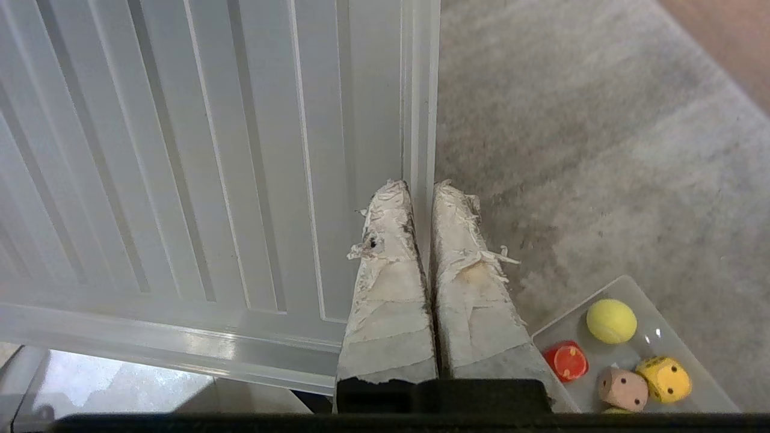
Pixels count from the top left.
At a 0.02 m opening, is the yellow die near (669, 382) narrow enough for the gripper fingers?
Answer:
No.
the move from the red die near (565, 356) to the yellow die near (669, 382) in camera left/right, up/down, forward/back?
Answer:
Right: 0.136 m, down: 0.029 m, back: 0.020 m.
